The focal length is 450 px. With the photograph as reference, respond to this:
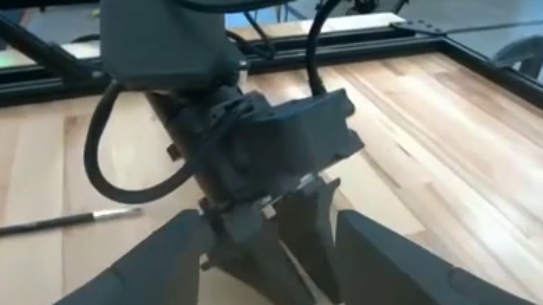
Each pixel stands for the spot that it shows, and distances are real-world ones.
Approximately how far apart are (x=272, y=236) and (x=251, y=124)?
3.00 inches

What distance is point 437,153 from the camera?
0.45 metres

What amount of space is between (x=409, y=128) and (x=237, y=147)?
29.8 cm

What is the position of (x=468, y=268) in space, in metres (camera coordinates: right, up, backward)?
(0.138, -0.082, -0.332)

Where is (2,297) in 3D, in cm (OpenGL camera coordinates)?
(-17.7, -9.5, -27.9)

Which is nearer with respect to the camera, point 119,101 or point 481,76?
point 119,101

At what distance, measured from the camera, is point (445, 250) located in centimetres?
34.4

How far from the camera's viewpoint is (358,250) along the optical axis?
94 mm

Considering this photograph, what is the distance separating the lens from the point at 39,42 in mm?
469

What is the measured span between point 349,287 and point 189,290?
0.04 m

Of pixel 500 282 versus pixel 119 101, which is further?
pixel 119 101

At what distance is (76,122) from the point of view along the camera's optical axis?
1.514 feet

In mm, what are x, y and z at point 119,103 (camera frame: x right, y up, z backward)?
(-174, 56, -500)

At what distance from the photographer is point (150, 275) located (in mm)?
69

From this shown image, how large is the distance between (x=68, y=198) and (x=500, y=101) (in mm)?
484

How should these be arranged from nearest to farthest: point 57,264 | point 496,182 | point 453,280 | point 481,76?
point 453,280 < point 57,264 < point 496,182 < point 481,76

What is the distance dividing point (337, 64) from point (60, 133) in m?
0.36

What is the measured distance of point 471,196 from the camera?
400 millimetres

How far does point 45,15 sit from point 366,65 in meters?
0.58

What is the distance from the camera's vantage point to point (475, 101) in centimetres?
54.7

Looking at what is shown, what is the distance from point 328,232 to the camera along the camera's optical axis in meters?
0.31

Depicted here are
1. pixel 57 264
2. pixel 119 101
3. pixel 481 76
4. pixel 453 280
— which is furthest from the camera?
pixel 481 76

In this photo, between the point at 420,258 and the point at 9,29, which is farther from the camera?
the point at 9,29
